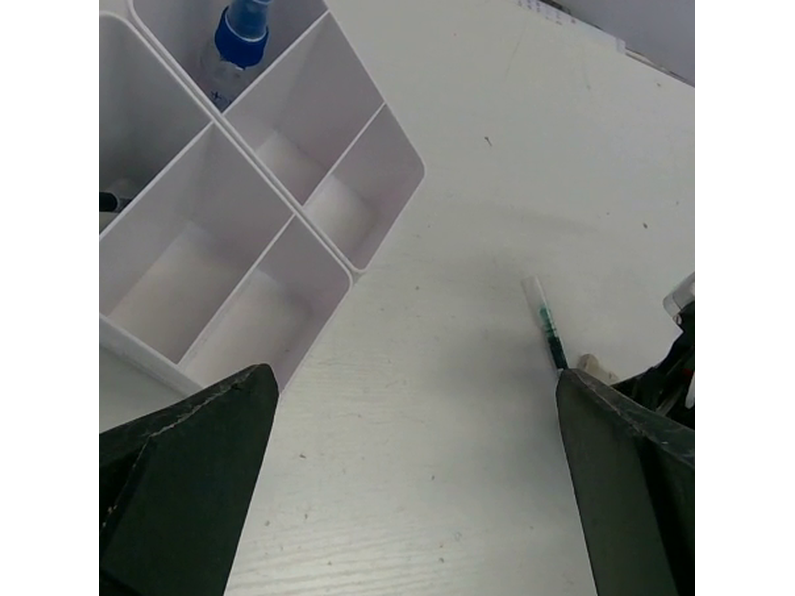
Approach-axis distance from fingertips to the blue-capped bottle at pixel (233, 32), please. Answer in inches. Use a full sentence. In the gripper's forward direction, the gap from the tips to the blue-capped bottle at pixel (233, 32) measures 6.9 in.
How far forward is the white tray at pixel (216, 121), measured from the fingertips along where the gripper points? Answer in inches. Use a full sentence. Depth-wise, along the approach, the white tray at pixel (216, 121) lies in front of the fingers by 4.9 in.
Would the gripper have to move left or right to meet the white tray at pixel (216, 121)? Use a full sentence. In this image, the white tray at pixel (216, 121) sits on the gripper's left.
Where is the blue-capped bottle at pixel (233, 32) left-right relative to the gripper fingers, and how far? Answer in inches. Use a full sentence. The off-center distance of the blue-capped bottle at pixel (233, 32) from the gripper centerline is 3.5 in to the left.
